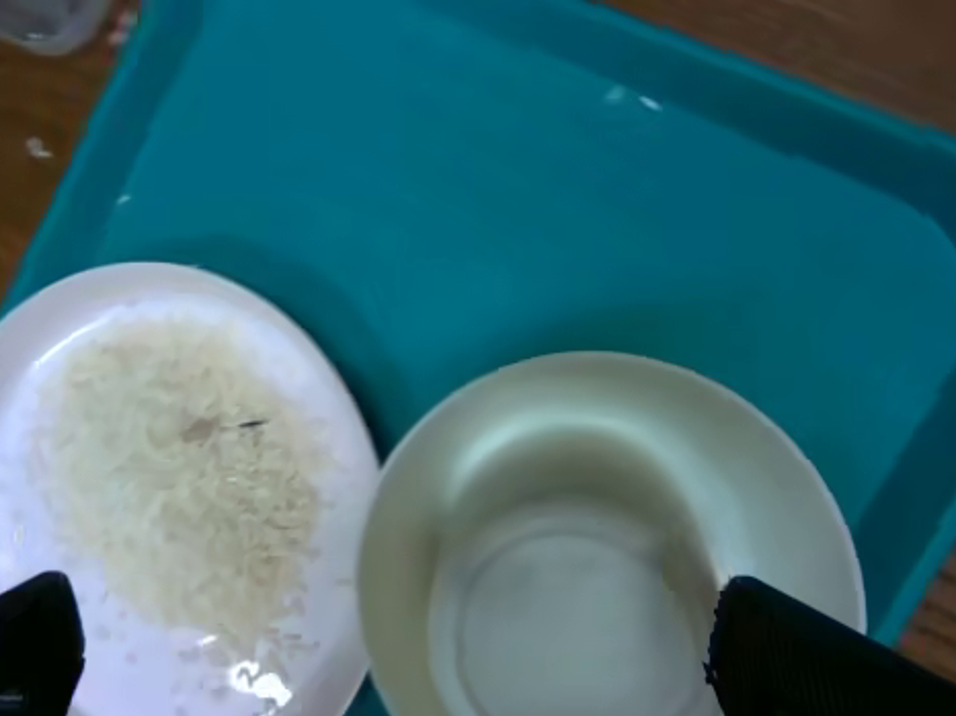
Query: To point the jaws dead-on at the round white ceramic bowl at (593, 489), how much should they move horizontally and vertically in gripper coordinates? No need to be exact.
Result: right: 5 cm, down: 3 cm
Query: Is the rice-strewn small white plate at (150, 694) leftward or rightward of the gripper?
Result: left
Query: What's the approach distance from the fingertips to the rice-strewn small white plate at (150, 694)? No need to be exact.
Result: 10 cm
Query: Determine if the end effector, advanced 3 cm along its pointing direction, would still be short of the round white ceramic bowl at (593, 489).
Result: yes
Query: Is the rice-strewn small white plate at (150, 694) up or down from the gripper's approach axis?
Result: down
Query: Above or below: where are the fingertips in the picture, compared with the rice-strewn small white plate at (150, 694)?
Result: above
